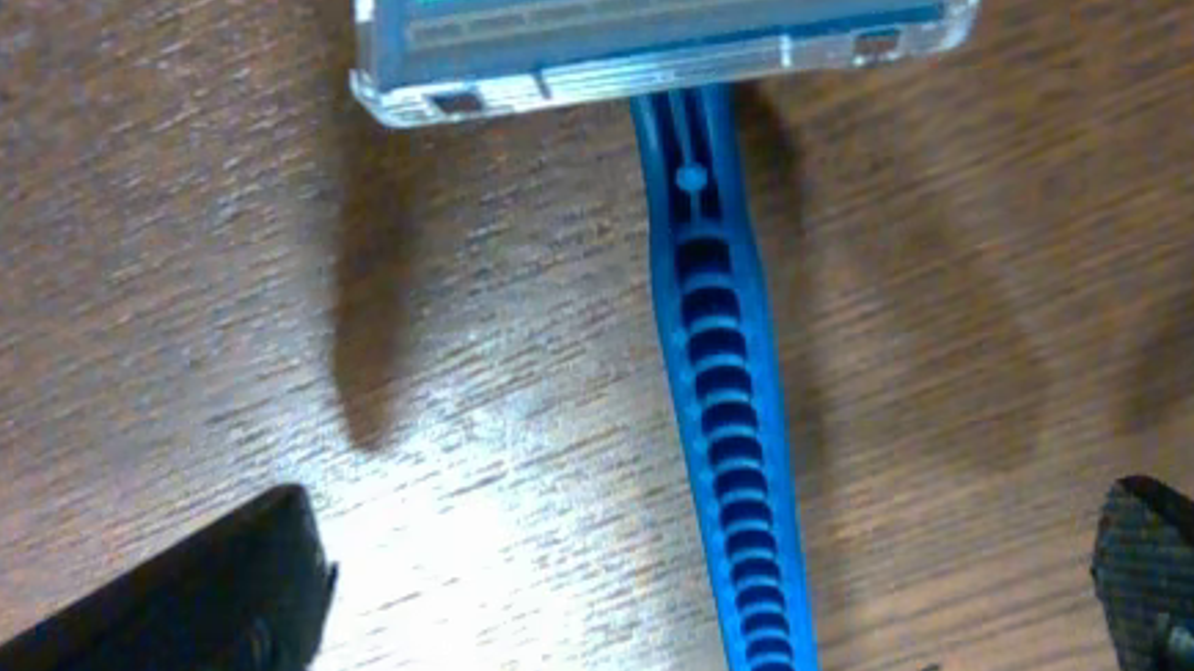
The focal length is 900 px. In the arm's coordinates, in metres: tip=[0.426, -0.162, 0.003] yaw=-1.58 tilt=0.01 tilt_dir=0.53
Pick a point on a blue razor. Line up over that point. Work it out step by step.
Blue razor: pixel (647, 17)
Spot straight below the gripper: (711, 529)
Gap right in the image ≈ -0.005 m
Gap up in the image ≈ 0.057 m
Image right, in the arm's axes = (cos(yaw), sin(yaw)) = (cos(-1.58), sin(-1.58)) = (-0.009, -1.000)
Image up, in the arm's axes = (-sin(yaw), cos(yaw)) = (1.000, -0.009)
Move = gap right * image right + gap up * image up = -0.005 * (-0.009, -1.000) + 0.057 * (1.000, -0.009) = (0.057, 0.004) m
Target = tip + move = (0.426, -0.162) + (0.057, 0.004) = (0.483, -0.158) m
Length of the move = sqrt(0.057^2 + 0.004^2) = 0.057 m
Lined up before moving (within 0.02 m)? 0.057 >= 0.02, so no
